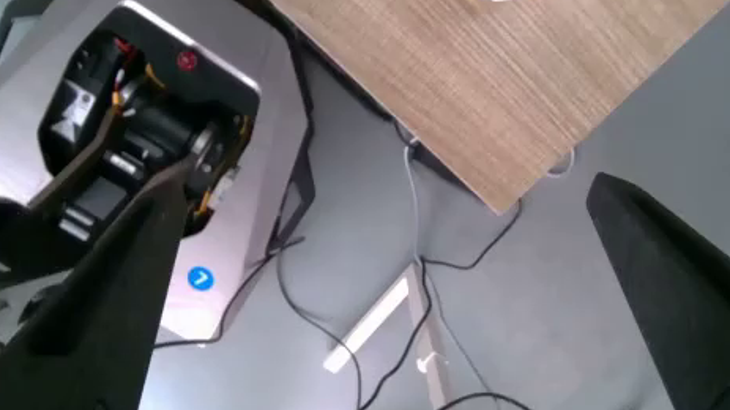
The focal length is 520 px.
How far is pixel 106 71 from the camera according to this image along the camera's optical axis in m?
0.86

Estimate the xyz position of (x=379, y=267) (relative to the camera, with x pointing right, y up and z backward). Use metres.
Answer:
(0.033, -0.146, -1.205)

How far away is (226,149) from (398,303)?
56.6cm

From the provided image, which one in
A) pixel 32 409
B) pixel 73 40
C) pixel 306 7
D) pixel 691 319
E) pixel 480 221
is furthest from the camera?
pixel 480 221

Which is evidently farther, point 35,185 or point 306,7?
point 35,185

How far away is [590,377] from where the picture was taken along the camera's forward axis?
1.34 metres

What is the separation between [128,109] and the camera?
34.54 inches

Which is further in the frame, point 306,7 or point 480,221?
point 480,221

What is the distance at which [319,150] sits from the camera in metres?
1.11

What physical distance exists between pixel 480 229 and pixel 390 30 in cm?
88.5

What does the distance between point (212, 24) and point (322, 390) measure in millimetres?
917

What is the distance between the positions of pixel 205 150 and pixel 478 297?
0.72m

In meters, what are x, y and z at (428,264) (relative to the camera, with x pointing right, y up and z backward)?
(0.146, -0.138, -1.202)

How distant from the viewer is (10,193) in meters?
0.88

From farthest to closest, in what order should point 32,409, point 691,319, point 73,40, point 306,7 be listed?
point 73,40 → point 306,7 → point 691,319 → point 32,409

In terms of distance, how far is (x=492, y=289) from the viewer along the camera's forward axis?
1229mm

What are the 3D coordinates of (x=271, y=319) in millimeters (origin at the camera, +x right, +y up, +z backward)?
(-227, -280, -1245)

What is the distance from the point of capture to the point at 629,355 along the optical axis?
1312 millimetres

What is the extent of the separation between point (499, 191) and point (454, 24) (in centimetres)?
11.9

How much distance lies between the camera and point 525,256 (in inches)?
47.30

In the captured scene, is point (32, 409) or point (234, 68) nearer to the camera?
point (32, 409)

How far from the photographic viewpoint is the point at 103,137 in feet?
2.70

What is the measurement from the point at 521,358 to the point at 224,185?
2.842 feet
